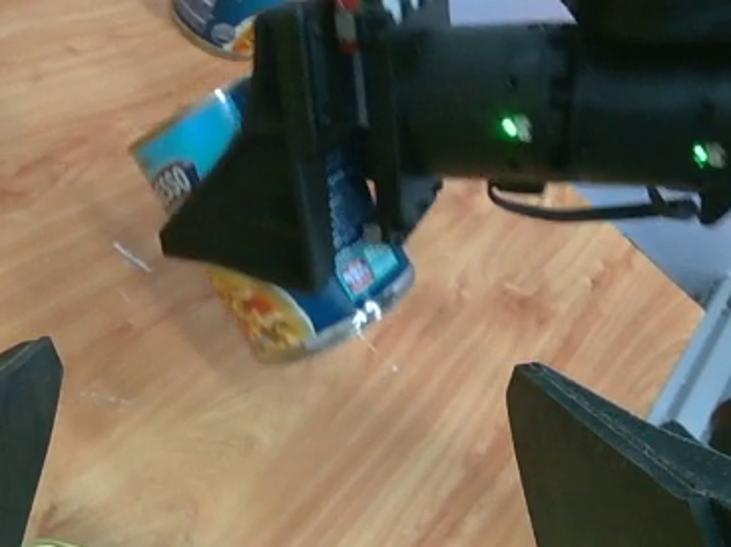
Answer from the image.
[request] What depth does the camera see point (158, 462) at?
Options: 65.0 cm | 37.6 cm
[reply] 37.6 cm
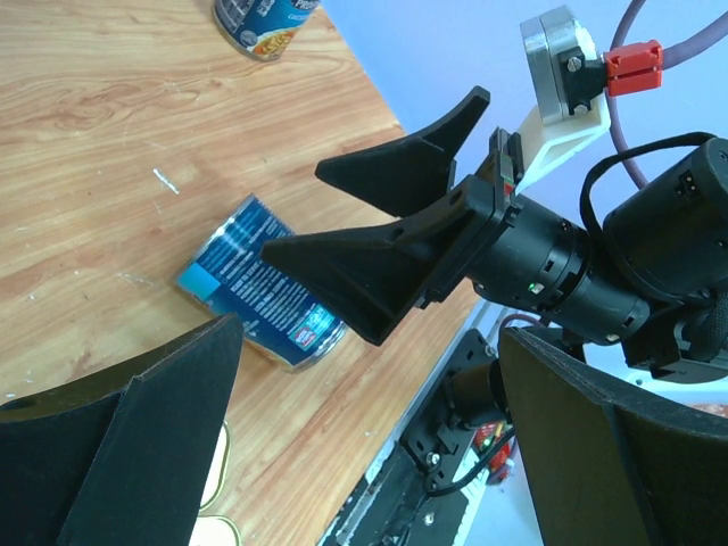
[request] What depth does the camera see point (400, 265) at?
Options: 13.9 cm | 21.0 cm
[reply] 21.0 cm
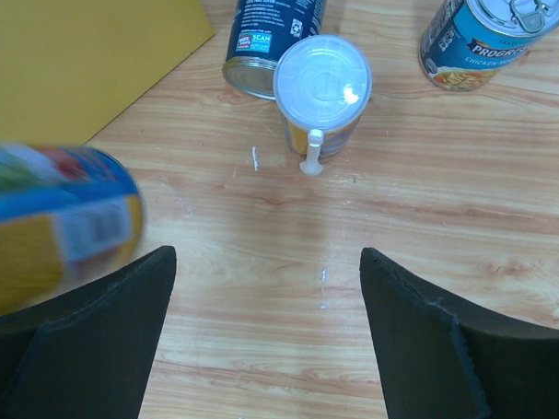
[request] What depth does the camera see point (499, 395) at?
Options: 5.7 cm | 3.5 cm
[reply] 5.7 cm
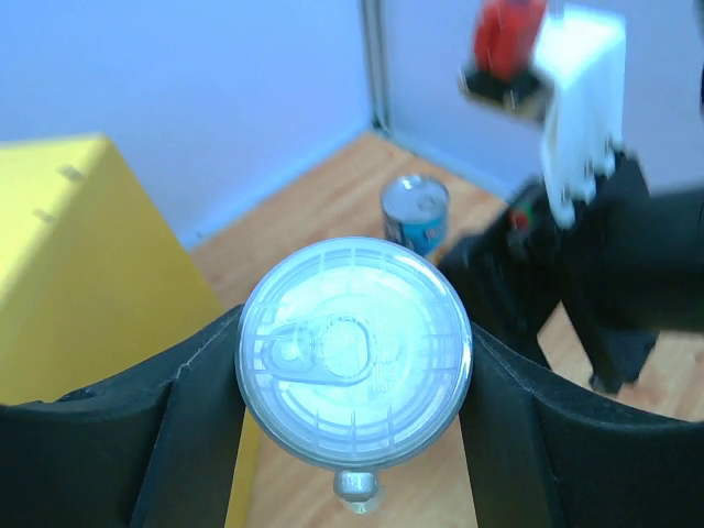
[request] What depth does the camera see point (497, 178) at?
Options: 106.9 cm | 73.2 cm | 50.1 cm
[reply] 73.2 cm
